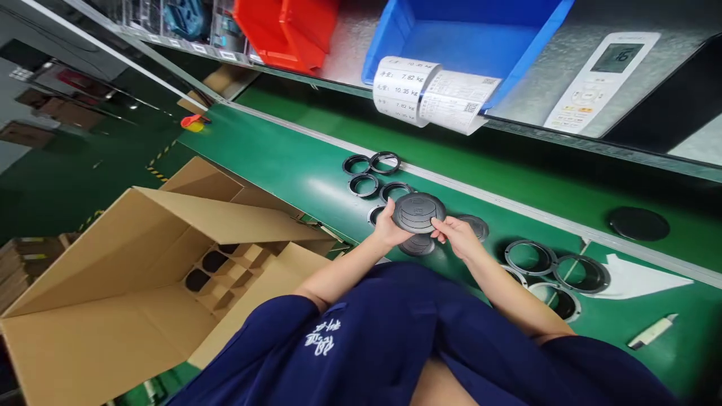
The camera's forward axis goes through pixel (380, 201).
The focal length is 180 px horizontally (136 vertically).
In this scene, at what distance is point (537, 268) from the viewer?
505 mm

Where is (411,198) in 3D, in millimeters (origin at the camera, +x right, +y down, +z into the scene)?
(67, -8, 395)

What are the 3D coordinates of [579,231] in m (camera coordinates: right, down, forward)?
(0.598, 0.121, 0.542)

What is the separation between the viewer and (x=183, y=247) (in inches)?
32.87

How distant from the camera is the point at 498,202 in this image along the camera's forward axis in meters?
0.615

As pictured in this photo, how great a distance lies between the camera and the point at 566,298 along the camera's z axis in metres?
0.476

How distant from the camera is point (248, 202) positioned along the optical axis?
0.998 meters

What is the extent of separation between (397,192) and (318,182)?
367mm

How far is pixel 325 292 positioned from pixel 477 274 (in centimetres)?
28.9

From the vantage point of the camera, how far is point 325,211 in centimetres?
73.3

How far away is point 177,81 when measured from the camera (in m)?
0.953

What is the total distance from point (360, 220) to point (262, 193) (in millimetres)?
665

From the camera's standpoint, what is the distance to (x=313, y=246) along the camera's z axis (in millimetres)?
964

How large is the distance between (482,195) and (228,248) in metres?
1.177

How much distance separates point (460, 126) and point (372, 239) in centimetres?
31.8

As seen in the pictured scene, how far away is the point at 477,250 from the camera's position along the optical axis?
1.121 feet

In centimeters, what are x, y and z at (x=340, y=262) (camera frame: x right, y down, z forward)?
(-8.2, 16.6, 36.7)
